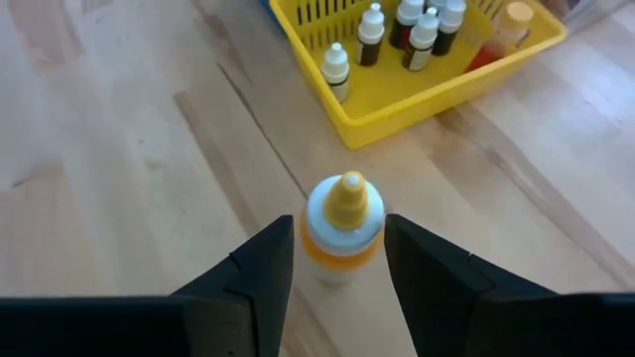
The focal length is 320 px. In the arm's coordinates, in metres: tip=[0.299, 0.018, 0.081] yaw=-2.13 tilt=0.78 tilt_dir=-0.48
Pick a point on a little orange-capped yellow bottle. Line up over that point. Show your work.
Little orange-capped yellow bottle: pixel (342, 219)
Spot straight below the gripper: (347, 231)
Error right in the picture ≈ -0.001 m
Error up in the picture ≈ 0.002 m
Picture right, in the arm's axes = (cos(yaw), sin(yaw)) = (cos(-2.13), sin(-2.13)) = (-0.531, -0.848)
Picture up, in the arm's axes = (-sin(yaw), cos(yaw)) = (0.848, -0.531)
Move = error right · picture right + error up · picture up = -0.001 · (-0.531, -0.848) + 0.002 · (0.848, -0.531) = (0.002, 0.000) m
Target = tip + move = (0.299, 0.018) + (0.002, 0.000) = (0.301, 0.018) m
Length of the move = √(0.002² + 0.000²) = 0.002 m
Lined up to begin with (within 0.02 m)? 0.002 < 0.02, so yes
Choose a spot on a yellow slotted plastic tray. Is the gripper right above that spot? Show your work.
Yellow slotted plastic tray: pixel (398, 109)
Spot straight below the gripper: (347, 231)
Error right in the picture ≈ 0.031 m
Error up in the picture ≈ 0.078 m
Picture right, in the arm's axes = (cos(yaw), sin(yaw)) = (cos(-2.13), sin(-2.13)) = (-0.531, -0.848)
Picture up, in the arm's axes = (-sin(yaw), cos(yaw)) = (0.848, -0.531)
Move = error right · picture right + error up · picture up = 0.031 · (-0.531, -0.848) + 0.078 · (0.848, -0.531) = (0.050, -0.068) m
Target = tip + move = (0.299, 0.018) + (0.050, -0.068) = (0.349, -0.050) m
Length of the move = √(0.050² + (-0.068)²) = 0.084 m
Lined up (within 0.02 m)? 0.084 ≥ 0.02, so no
